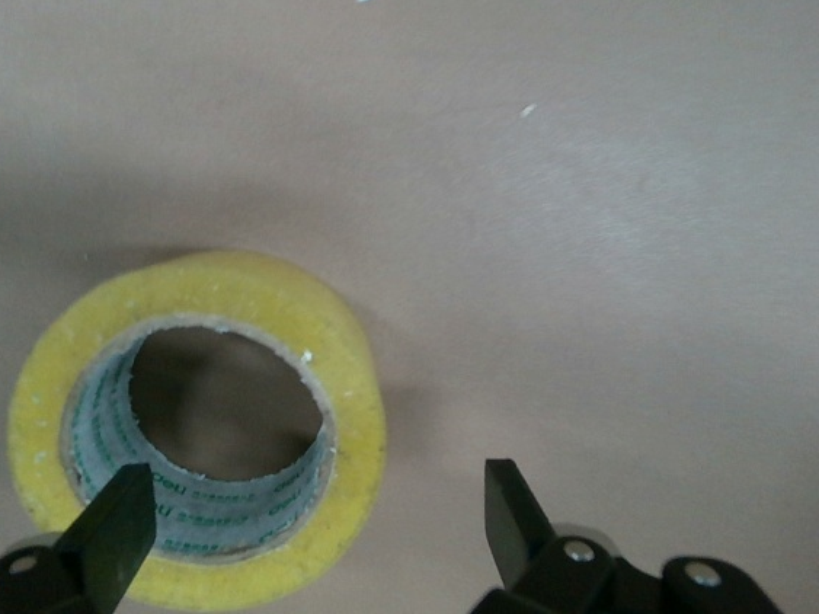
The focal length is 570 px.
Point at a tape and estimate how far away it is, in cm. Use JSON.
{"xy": [239, 544], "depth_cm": 18.0}
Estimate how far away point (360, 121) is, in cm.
19.7
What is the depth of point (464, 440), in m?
0.211
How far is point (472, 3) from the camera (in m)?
0.192
